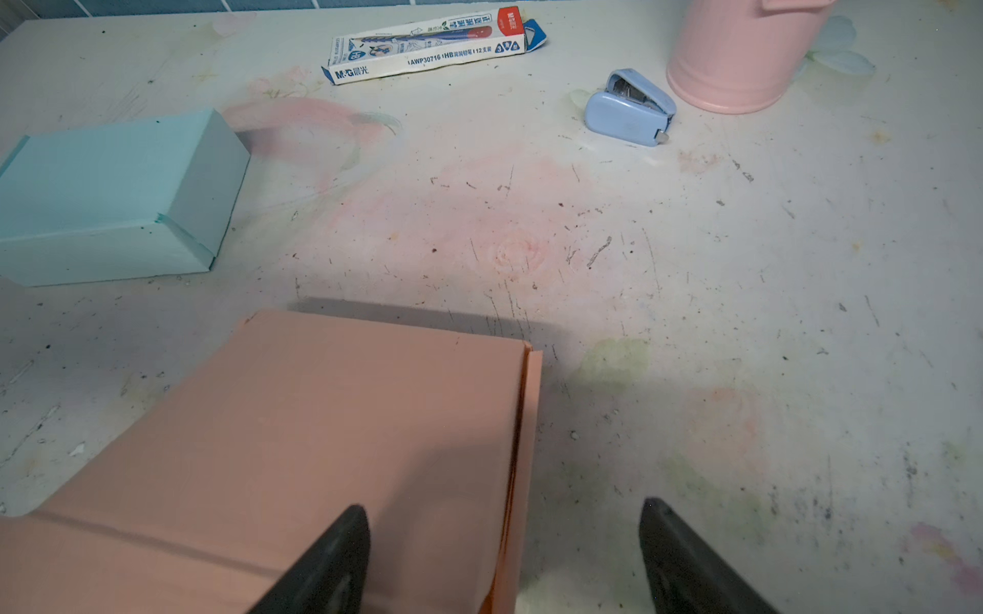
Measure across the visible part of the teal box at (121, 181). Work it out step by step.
Actual size ≈ 11.2 cm
Endpoints: (117, 123), (130, 278)
Apparent size = √((130 − 117)² + (278 − 123)²) = 156 px
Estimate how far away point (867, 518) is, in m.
0.160
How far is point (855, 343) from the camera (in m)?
0.193
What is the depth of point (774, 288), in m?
0.211
